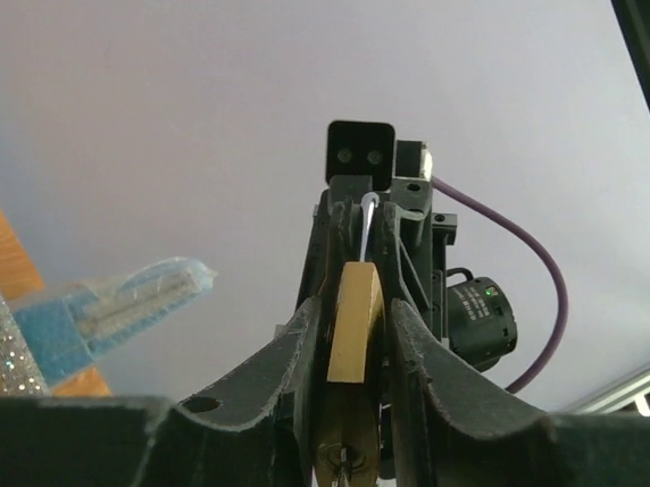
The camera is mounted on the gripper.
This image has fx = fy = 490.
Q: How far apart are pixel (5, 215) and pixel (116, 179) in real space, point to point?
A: 15.9 centimeters or so.
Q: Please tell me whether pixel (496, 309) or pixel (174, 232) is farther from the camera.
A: That would be pixel (174, 232).
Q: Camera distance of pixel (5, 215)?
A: 72.1 centimeters.
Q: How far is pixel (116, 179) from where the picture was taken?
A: About 72.8 centimeters from the camera.
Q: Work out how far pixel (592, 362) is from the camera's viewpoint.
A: Approximately 79.6 centimeters.
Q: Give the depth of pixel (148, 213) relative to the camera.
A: About 73.5 centimeters from the camera.
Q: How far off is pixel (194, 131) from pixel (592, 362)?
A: It comes to 74.1 centimeters.
